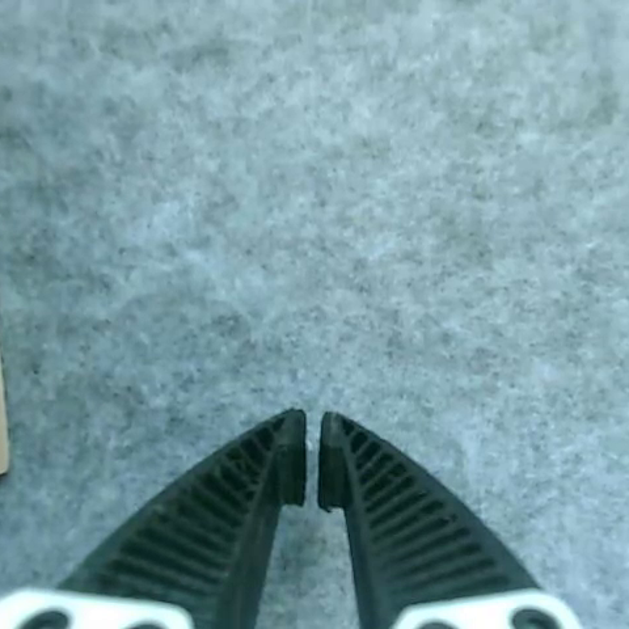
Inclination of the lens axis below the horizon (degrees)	82
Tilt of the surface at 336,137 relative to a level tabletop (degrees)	0
